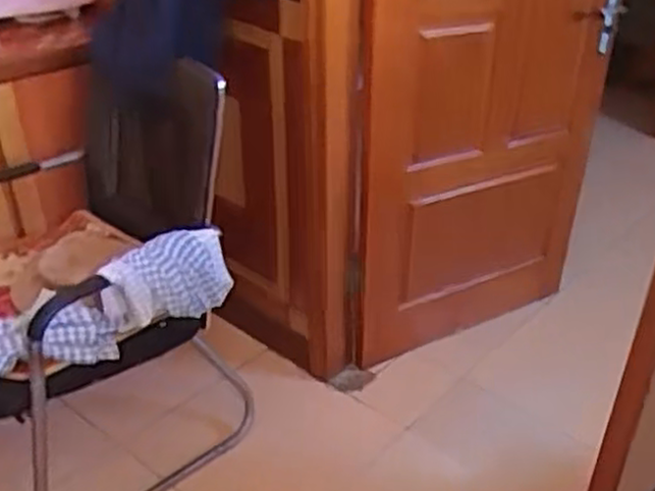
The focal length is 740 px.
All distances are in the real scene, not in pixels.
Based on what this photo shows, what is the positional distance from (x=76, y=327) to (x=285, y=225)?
0.733 m

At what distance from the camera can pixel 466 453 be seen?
1.898 meters

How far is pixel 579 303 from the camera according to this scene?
2327 mm

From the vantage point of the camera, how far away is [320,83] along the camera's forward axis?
1.808 meters

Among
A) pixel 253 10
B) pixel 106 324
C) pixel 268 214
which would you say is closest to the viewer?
pixel 106 324

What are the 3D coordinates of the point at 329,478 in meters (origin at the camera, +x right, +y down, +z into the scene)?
(0.008, 0.588, 1.857)

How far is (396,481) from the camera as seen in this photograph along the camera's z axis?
185.0 cm

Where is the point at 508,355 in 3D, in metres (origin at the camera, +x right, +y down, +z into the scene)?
(0.546, 0.331, 2.156)

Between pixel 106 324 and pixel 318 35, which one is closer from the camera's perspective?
pixel 106 324

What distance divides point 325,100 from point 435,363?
2.735 feet

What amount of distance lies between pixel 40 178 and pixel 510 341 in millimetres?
1329

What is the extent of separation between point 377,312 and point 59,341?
3.003ft

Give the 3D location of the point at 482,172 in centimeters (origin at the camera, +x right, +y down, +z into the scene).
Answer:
(44.8, -21.0, 210.0)

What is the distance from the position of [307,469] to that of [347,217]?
0.670 meters

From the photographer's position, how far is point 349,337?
7.240 feet

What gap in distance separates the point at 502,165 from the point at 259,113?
708 millimetres

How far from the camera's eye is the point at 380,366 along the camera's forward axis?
218.7 cm

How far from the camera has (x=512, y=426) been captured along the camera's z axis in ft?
6.350

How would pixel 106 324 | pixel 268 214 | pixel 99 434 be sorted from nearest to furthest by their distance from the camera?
1. pixel 106 324
2. pixel 99 434
3. pixel 268 214

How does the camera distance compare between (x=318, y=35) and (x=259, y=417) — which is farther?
(x=259, y=417)

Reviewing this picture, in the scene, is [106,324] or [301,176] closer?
[106,324]

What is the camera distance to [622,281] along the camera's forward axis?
2.289 meters

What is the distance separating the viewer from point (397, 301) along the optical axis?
2108 millimetres
